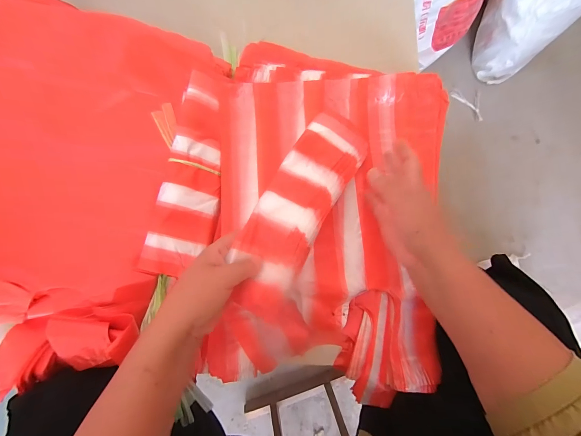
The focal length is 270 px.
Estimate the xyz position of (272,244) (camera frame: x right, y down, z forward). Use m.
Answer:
(-0.021, 0.031, 0.314)

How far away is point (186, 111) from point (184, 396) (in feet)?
1.321

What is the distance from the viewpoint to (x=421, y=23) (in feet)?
2.580

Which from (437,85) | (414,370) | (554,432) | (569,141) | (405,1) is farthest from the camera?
(569,141)

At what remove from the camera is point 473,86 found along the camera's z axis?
0.943 metres

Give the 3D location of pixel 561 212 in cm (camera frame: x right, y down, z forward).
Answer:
(86.5, -1.8, 85.0)

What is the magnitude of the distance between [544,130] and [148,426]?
50.81 inches

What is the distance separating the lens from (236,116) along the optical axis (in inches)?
16.42

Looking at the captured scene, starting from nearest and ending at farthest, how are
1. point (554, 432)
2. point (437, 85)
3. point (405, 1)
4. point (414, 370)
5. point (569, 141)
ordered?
point (554, 432), point (414, 370), point (437, 85), point (405, 1), point (569, 141)

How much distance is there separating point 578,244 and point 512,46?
658 millimetres

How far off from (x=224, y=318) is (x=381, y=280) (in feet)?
0.745

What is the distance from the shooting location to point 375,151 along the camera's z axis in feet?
1.393

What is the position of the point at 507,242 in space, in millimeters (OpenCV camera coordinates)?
(704, 78, 862)

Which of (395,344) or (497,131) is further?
(497,131)

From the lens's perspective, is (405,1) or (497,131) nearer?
(405,1)

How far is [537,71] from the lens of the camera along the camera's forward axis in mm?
927

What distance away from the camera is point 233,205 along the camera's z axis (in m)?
0.401

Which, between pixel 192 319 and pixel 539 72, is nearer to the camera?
pixel 192 319

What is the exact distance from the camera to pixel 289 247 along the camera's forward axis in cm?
31.1

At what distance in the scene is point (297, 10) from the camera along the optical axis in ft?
1.753

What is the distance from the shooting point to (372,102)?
1.365 ft

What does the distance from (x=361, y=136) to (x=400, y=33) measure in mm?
255

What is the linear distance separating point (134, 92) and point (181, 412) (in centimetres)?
47.2
